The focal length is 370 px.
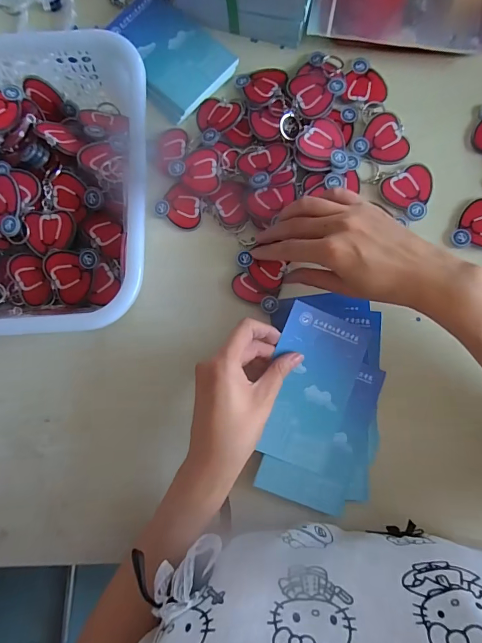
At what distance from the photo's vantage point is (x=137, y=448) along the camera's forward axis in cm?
37.2

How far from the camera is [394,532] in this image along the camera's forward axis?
28.0 cm

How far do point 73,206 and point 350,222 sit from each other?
25.4cm

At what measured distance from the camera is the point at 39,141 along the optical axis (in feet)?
1.154

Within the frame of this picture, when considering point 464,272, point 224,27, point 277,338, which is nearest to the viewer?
point 464,272

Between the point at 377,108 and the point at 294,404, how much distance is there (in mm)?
310

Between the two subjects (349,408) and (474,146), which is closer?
(349,408)

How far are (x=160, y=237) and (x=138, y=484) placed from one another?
0.246 metres

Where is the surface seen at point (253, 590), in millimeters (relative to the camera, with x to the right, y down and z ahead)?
(7, 160, 222)

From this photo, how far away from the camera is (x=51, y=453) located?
1.181ft

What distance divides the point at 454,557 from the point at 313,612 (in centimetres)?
9.7

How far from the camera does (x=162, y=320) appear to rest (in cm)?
38.0

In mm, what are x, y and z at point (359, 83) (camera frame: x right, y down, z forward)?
(124, -248, 390)

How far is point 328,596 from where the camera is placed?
0.713 feet

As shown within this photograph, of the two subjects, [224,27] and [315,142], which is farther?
[224,27]

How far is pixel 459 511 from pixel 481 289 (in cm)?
23.4

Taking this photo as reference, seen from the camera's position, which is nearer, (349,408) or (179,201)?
(349,408)

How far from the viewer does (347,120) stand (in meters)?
0.385

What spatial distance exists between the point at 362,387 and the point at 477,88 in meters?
0.325

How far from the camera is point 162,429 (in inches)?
14.95

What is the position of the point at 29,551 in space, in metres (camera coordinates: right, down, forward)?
(-0.196, 0.212, 0.345)

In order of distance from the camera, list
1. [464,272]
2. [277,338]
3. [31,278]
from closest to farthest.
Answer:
[464,272] < [277,338] < [31,278]

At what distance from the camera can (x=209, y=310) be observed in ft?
1.243
